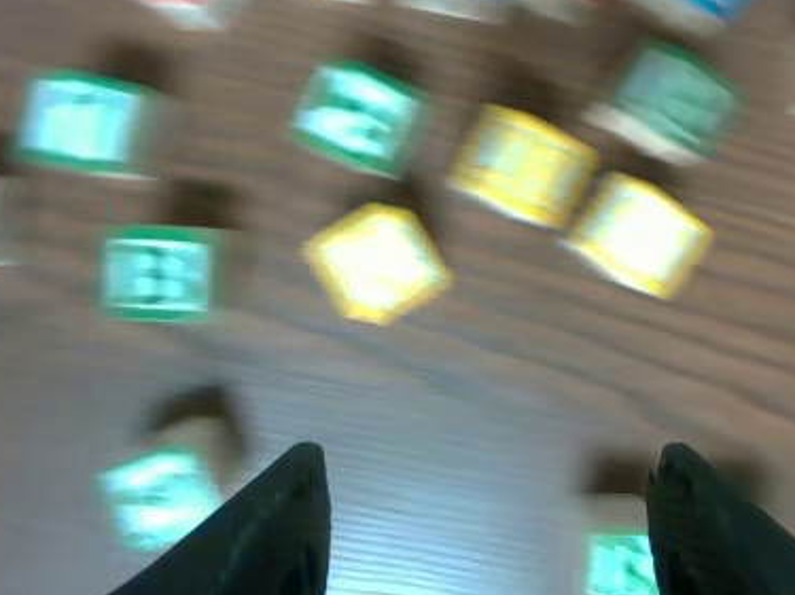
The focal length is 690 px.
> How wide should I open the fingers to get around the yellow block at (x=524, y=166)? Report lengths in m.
Looks like 0.03 m.
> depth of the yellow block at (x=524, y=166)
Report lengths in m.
It's about 0.23 m away.
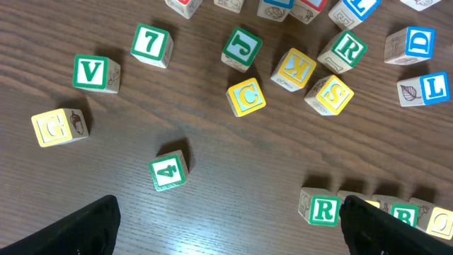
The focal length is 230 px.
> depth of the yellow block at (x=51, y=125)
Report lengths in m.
It's about 0.21 m away.
